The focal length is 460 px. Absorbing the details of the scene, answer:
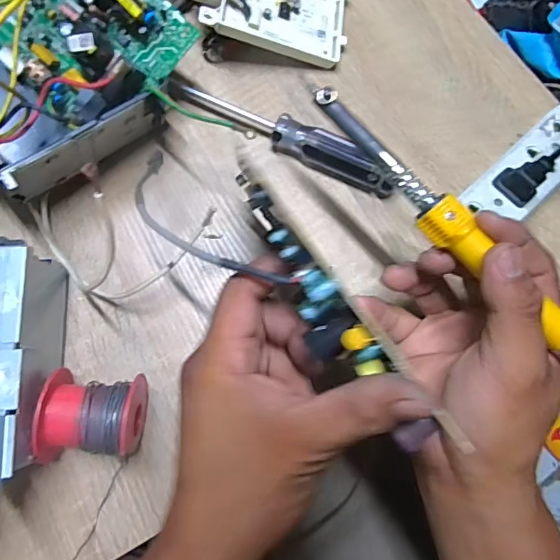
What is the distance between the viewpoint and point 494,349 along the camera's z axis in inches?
9.45

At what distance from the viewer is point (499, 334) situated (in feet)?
0.779

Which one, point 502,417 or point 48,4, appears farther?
point 48,4

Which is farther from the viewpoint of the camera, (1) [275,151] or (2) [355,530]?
(2) [355,530]

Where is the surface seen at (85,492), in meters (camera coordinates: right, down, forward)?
(-0.126, 0.133, 0.298)

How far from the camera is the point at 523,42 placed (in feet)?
2.314

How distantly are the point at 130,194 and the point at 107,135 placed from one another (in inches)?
2.12

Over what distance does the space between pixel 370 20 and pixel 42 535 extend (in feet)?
1.524

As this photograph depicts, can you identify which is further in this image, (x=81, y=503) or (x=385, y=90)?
(x=385, y=90)

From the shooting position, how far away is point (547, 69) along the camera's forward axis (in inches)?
27.09

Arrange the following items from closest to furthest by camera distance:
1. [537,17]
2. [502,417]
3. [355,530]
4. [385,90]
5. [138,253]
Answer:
1. [502,417]
2. [138,253]
3. [385,90]
4. [355,530]
5. [537,17]

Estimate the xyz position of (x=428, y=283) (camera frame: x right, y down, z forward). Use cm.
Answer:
(9.1, 0.0, 29.8)

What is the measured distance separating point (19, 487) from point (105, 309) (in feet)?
0.397

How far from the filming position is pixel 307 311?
220 millimetres

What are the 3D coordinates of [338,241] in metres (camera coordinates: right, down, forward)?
(0.042, -0.032, 0.348)

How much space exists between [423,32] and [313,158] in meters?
0.166

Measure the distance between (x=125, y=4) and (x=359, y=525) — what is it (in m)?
0.462

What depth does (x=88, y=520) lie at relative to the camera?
11.61 inches

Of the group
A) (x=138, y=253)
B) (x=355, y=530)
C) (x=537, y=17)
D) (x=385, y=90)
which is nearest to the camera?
(x=138, y=253)

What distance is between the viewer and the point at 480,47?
393 millimetres

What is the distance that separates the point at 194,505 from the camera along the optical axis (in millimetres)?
223

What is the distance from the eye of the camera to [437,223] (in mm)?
252

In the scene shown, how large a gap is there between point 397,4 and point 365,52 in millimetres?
62
